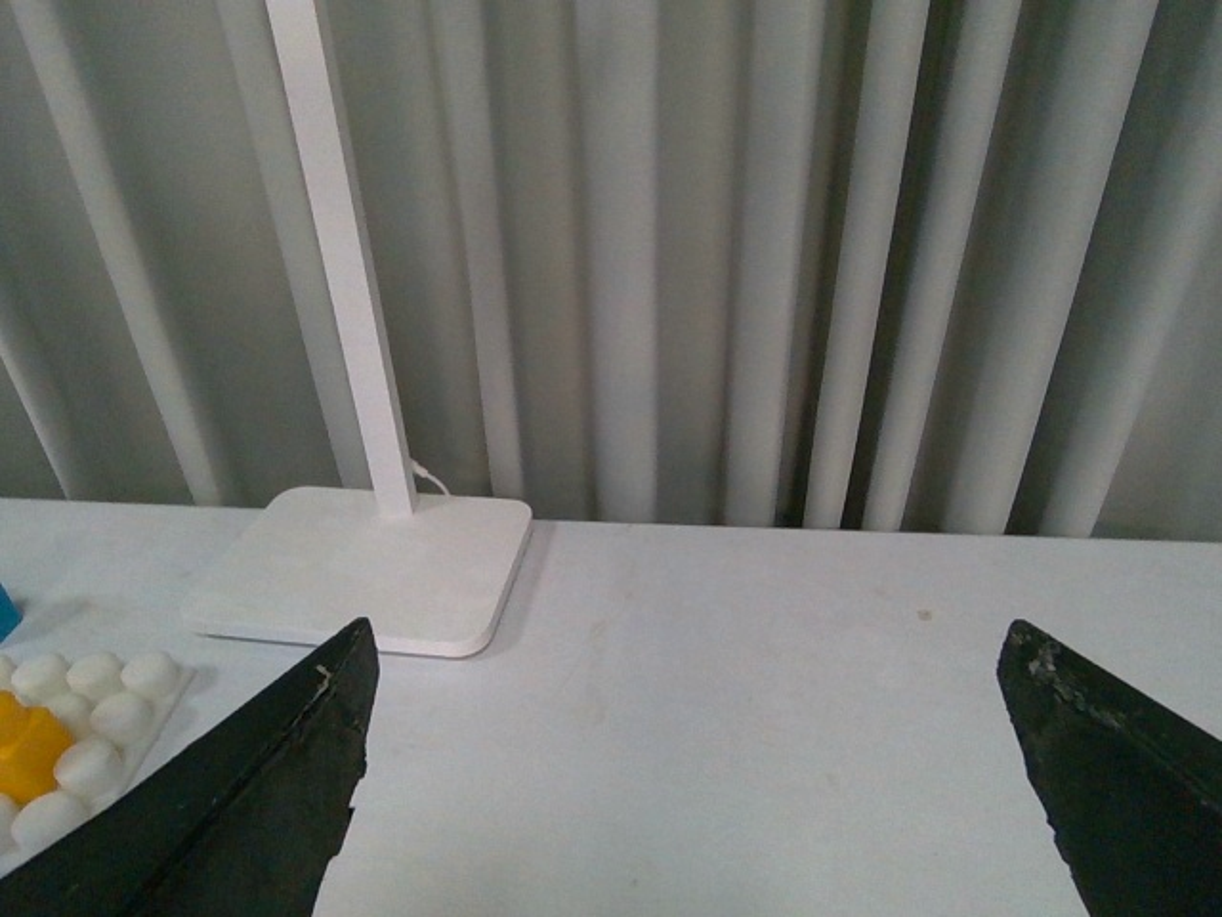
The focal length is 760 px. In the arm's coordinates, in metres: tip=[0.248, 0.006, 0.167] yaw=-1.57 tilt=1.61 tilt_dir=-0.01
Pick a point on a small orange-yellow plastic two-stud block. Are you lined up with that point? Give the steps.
Small orange-yellow plastic two-stud block: pixel (35, 736)
Where the gripper would land if it went straight down: below the image
Gap right in the image ≈ -0.292 m
Gap up in the image ≈ 0.184 m
Image right, in the arm's axes = (cos(yaw), sin(yaw)) = (cos(-1.57), sin(-1.57)) = (0.001, -1.000)
Image up, in the arm's axes = (-sin(yaw), cos(yaw)) = (1.000, 0.001)
Move = gap right × image right + gap up × image up = -0.292 × (0.001, -1.000) + 0.184 × (1.000, 0.001) = (0.184, 0.292) m
Target = tip + move = (0.248, 0.006) + (0.184, 0.292) = (0.432, 0.298) m
Length of the move = √(0.184² + 0.292²) = 0.345 m
Lined up (within 0.02 m)? 0.345 ≥ 0.02, so no
